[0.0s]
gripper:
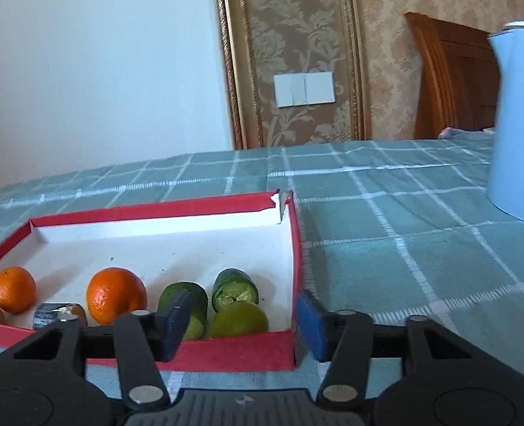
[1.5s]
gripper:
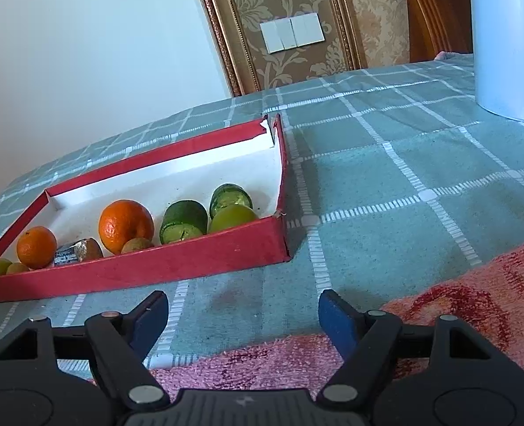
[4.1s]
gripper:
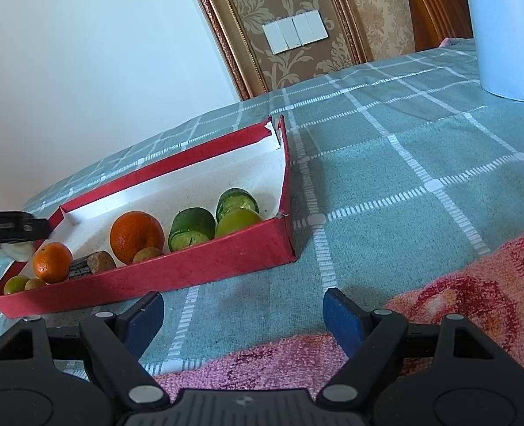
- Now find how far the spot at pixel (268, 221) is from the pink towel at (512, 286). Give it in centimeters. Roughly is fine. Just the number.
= 13
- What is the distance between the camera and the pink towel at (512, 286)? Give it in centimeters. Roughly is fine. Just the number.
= 11
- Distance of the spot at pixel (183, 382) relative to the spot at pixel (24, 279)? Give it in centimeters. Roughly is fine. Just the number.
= 23
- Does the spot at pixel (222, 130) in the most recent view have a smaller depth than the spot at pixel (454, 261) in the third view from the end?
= No
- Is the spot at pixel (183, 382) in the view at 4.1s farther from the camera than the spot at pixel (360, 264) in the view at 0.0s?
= No
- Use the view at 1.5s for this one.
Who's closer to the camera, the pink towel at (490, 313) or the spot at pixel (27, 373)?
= spot at pixel (27, 373)
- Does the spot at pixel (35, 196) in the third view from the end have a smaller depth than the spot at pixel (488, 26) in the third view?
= No
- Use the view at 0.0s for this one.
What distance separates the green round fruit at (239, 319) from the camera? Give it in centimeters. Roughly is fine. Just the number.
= 17
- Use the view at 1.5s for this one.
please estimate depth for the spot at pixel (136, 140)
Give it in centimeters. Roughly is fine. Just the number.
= 57
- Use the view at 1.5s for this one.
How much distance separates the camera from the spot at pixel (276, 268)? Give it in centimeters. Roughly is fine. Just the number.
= 19
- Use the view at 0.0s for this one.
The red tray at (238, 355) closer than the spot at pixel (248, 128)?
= Yes
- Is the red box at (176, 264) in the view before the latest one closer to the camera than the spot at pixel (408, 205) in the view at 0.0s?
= Yes
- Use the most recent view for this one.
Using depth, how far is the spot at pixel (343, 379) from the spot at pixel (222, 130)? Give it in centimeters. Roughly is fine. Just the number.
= 47
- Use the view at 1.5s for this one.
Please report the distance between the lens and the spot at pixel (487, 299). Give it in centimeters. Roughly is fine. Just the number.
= 12
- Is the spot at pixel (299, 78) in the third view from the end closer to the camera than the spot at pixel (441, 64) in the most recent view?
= No
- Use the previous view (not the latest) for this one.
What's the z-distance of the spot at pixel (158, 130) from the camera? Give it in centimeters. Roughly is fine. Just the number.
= 57
